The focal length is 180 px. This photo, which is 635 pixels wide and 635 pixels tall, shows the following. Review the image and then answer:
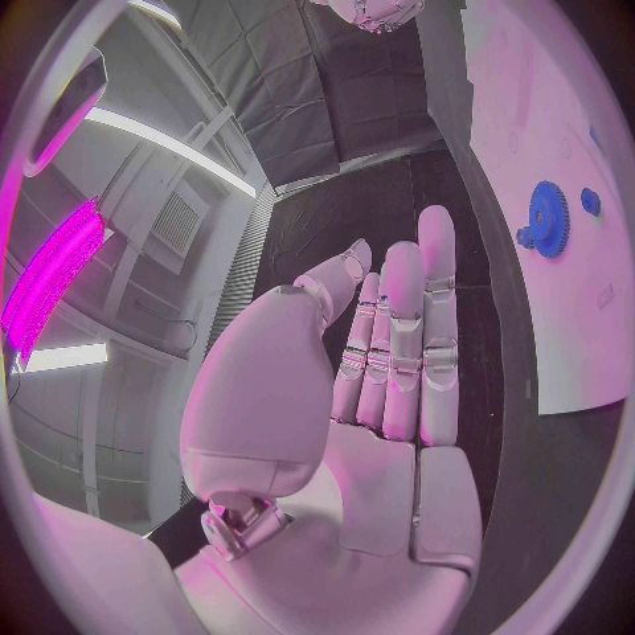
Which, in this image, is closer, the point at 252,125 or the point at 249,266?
the point at 252,125

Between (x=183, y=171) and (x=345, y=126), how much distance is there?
1.317 meters

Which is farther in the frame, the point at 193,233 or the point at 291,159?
the point at 193,233

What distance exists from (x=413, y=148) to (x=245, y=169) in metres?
2.447

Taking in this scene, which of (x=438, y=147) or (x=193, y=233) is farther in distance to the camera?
(x=193, y=233)

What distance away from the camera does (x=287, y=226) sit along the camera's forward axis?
1.217m

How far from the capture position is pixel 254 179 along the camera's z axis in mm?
2025

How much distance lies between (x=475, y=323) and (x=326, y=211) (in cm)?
97.4

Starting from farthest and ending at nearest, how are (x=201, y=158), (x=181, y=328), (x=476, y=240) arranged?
(x=181, y=328), (x=201, y=158), (x=476, y=240)

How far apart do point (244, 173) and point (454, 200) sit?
271.2cm

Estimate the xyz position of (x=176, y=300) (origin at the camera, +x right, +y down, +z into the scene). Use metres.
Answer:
(-1.555, -0.153, 1.565)

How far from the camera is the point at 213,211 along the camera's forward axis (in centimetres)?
188.6

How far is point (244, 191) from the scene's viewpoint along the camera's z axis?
5.092 feet

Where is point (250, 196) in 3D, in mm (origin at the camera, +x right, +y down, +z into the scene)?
(-765, -1071, 1704)

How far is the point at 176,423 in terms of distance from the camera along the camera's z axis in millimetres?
1188

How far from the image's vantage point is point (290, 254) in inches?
44.01

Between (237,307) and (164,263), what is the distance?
111.7 centimetres

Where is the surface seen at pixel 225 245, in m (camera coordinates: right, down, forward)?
(-0.995, -0.615, 1.664)

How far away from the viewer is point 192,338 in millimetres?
1394

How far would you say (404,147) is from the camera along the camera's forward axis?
0.920m

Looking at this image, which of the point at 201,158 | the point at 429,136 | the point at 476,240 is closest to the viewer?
the point at 476,240

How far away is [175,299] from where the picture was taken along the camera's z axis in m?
1.557

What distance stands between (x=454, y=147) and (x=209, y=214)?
2412 millimetres
